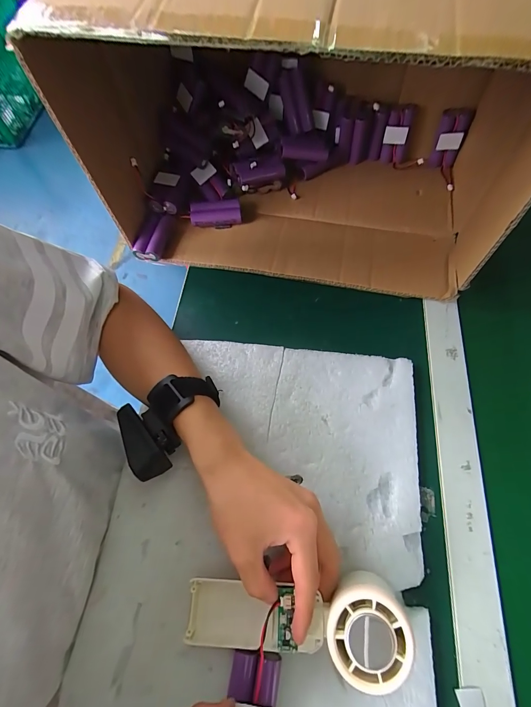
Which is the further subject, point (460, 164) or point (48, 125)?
point (48, 125)

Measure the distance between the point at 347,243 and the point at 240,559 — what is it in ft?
1.26

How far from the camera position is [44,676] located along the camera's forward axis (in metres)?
0.22

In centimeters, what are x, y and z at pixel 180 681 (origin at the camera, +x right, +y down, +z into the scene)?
(-6.3, 25.1, 22.9)

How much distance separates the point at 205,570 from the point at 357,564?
130 mm

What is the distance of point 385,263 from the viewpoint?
426 mm

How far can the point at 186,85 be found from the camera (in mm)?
424

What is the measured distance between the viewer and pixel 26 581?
200mm

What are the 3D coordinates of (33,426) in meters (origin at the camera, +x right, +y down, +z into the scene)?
(-0.153, 0.050, 0.218)

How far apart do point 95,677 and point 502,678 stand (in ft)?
1.03

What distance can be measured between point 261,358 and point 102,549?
228mm

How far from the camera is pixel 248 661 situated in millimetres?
221

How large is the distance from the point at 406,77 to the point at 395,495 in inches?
19.18

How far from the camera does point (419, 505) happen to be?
0.877 feet

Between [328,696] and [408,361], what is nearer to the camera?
[328,696]

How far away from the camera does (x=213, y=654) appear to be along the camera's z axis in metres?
0.23

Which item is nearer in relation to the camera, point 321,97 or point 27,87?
point 321,97

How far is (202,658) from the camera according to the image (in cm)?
23.4

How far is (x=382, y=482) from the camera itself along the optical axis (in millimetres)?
279

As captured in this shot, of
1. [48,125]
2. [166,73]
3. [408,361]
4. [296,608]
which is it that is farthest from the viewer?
[48,125]

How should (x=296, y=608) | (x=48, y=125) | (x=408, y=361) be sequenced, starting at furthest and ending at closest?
(x=48, y=125) → (x=408, y=361) → (x=296, y=608)

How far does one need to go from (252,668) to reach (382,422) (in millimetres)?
223

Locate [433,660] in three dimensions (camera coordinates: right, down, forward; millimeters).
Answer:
(137, 248, 228)
